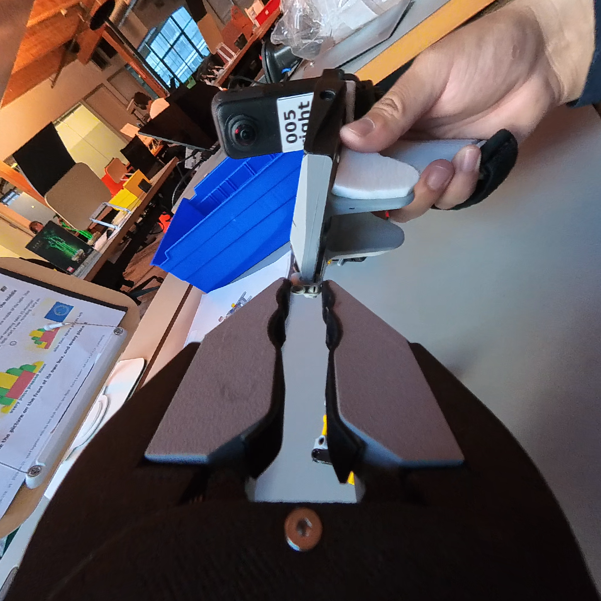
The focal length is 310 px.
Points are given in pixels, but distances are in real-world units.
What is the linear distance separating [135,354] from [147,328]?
0.209 feet

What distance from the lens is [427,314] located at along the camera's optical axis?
237 millimetres

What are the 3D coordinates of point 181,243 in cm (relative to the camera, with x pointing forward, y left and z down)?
(43.5, 16.4, -7.6)

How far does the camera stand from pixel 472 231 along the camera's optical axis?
0.843 ft

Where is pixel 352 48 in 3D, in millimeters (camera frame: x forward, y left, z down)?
(545, -88, -425)

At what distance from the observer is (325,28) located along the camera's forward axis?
0.577 meters

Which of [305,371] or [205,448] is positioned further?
[305,371]

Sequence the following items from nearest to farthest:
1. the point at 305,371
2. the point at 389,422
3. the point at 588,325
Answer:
the point at 389,422 → the point at 588,325 → the point at 305,371

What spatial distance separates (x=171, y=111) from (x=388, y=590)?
1103 millimetres

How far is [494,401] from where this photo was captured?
0.572ft

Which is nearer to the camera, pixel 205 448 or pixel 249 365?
pixel 205 448

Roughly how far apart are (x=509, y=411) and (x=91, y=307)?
54.5cm

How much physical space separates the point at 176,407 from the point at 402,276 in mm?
240

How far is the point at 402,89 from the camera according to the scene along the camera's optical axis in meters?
0.172

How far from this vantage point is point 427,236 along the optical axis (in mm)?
286

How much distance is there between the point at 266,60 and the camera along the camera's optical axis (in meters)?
0.753

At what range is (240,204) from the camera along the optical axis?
15.80 inches
